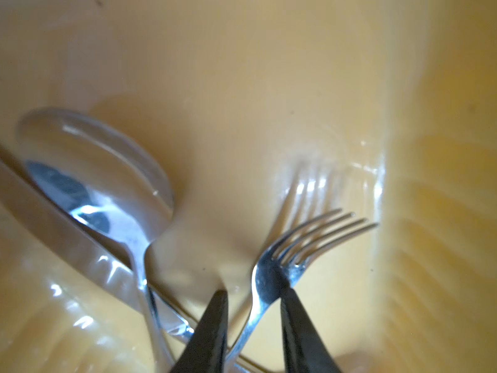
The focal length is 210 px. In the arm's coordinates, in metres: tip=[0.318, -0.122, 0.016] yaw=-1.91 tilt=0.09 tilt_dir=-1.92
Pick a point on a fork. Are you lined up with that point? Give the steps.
Fork: pixel (286, 258)
Where the gripper would land: (247, 303)
Offset right in the picture ≈ 0.016 m
Offset up in the picture ≈ 0.024 m
Picture right, in the arm's axes = (cos(yaw), sin(yaw)) = (cos(-1.91), sin(-1.91)) = (-0.333, -0.943)
Picture up, in the arm's axes = (-sin(yaw), cos(yaw)) = (0.943, -0.333)
Move = offset right * picture right + offset up * picture up = 0.016 * (-0.333, -0.943) + 0.024 * (0.943, -0.333) = (0.017, -0.023) m
New position = tip + move = (0.318, -0.122) + (0.017, -0.023) = (0.335, -0.145) m
Distance to move = sqrt(0.017^2 + (-0.023)^2) = 0.029 m
Lined up (within 0.02 m)? 0.029 >= 0.02, so no
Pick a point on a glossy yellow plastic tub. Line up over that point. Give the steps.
Glossy yellow plastic tub: pixel (394, 92)
Where the gripper would land: (247, 303)
Offset right in the picture ≈ 0.042 m
Offset up in the picture ≈ 0.082 m
Picture right, in the arm's axes = (cos(yaw), sin(yaw)) = (cos(-1.91), sin(-1.91)) = (-0.333, -0.943)
Picture up, in the arm's axes = (-sin(yaw), cos(yaw)) = (0.943, -0.333)
Move = offset right * picture right + offset up * picture up = 0.042 * (-0.333, -0.943) + 0.082 * (0.943, -0.333) = (0.063, -0.067) m
New position = tip + move = (0.318, -0.122) + (0.063, -0.067) = (0.381, -0.189) m
Distance to move = sqrt(0.063^2 + (-0.067)^2) = 0.092 m
Lined up to begin with (within 0.02 m)? 0.092 >= 0.02, so no
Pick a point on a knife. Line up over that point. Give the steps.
Knife: pixel (29, 206)
Where the gripper would land: (247, 303)
Offset right in the picture ≈ -0.066 m
Offset up in the picture ≈ 0.053 m
Picture right, in the arm's axes = (cos(yaw), sin(yaw)) = (cos(-1.91), sin(-1.91)) = (-0.333, -0.943)
Picture up, in the arm's axes = (-sin(yaw), cos(yaw)) = (0.943, -0.333)
Move = offset right * picture right + offset up * picture up = -0.066 * (-0.333, -0.943) + 0.053 * (0.943, -0.333) = (0.072, 0.045) m
New position = tip + move = (0.318, -0.122) + (0.072, 0.045) = (0.390, -0.077) m
Distance to move = sqrt(0.072^2 + 0.045^2) = 0.085 m
Lined up to begin with (within 0.02 m)? 0.085 >= 0.02, so no
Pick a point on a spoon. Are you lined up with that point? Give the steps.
Spoon: pixel (102, 179)
Where the gripper would land: (247, 303)
Offset right in the picture ≈ -0.041 m
Offset up in the picture ≈ 0.062 m
Picture right, in the arm's axes = (cos(yaw), sin(yaw)) = (cos(-1.91), sin(-1.91)) = (-0.333, -0.943)
Picture up, in the arm's axes = (-sin(yaw), cos(yaw)) = (0.943, -0.333)
Move = offset right * picture right + offset up * picture up = -0.041 * (-0.333, -0.943) + 0.062 * (0.943, -0.333) = (0.072, 0.018) m
New position = tip + move = (0.318, -0.122) + (0.072, 0.018) = (0.390, -0.104) m
Distance to move = sqrt(0.072^2 + 0.018^2) = 0.074 m
Lined up (within 0.02 m)? 0.074 >= 0.02, so no
